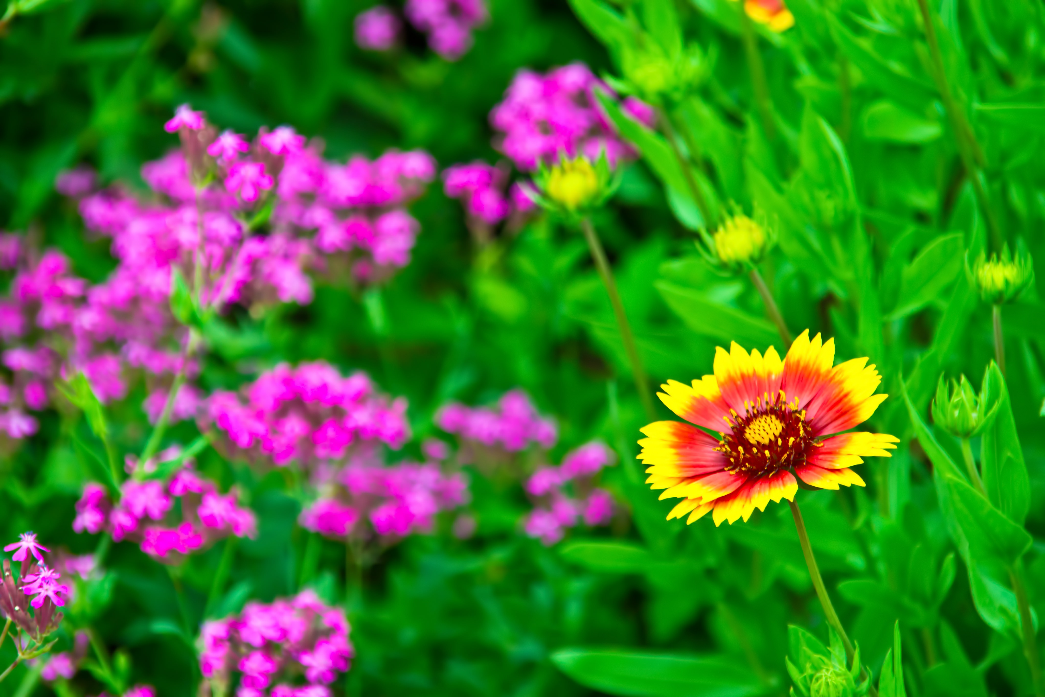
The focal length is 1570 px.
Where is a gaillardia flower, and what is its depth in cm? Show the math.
Position in the image: (764, 431)
Opposite edges: (647, 472), (881, 380)
Size in pixels = √((881 - 647)² + (472 - 380)²) = 251 px
Real size ≈ 6.2 cm
Distance = focal length · real size / size in pixels = 1570 · 6.2 / 251 = 38.8 cm
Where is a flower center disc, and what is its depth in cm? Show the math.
Position in the image: (767, 438)
Opposite edges: (725, 455), (805, 422)
Size in pixels = √((805 - 725)² + (455 - 422)²) = 87 px
Real size ≈ 2.1 cm
Distance = focal length · real size / size in pixels = 1570 · 2.1 / 87 = 37.9 cm
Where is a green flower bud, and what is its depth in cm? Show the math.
Position in the image: (574, 185)
Opposite edges: (528, 193), (618, 178)
Size in pixels = √((618 - 528)² + (193 - 178)²) = 91 px
Real size ≈ 2.6 cm
Distance = focal length · real size / size in pixels = 1570 · 2.6 / 91 = 44.9 cm
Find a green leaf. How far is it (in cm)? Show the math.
Position in the image: (1003, 450)
Opposite edges: (991, 363), (1016, 521)
Size in pixels = √((1016 - 991)² + (521 - 363)²) = 160 px
Real size ≈ 4.1 cm
Distance = focal length · real size / size in pixels = 1570 · 4.1 / 160 = 40.2 cm
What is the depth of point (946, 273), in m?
0.440
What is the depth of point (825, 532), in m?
0.463
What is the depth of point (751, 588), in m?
0.517
